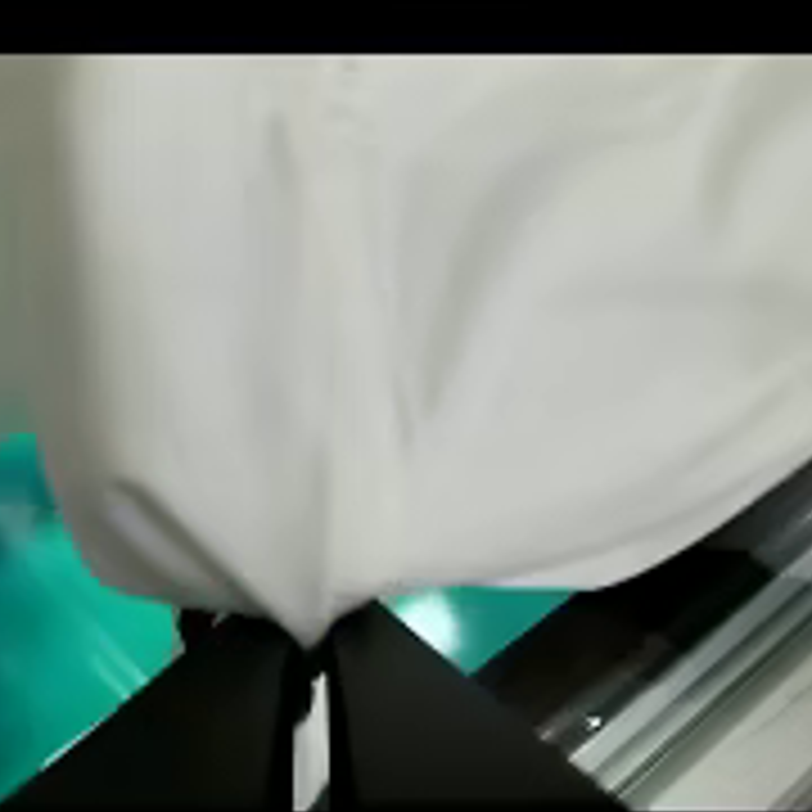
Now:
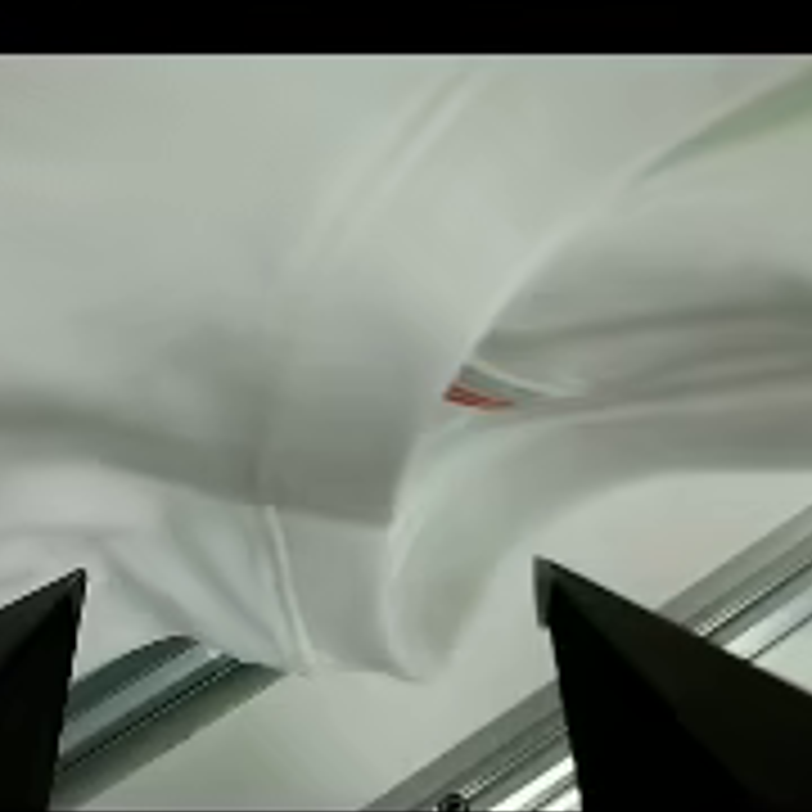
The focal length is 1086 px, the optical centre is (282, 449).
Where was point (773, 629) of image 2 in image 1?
out of view
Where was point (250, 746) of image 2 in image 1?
out of view
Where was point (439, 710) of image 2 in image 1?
out of view
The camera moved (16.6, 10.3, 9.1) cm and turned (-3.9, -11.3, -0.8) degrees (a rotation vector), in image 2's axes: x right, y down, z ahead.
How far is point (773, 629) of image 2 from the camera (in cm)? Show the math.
Match in image 1: out of view, so can't triangulate
Depth by eye ≈ 38.2 cm
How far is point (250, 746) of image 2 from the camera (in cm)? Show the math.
Match in image 1: out of view, so can't triangulate
Depth by eye ≈ 33.1 cm
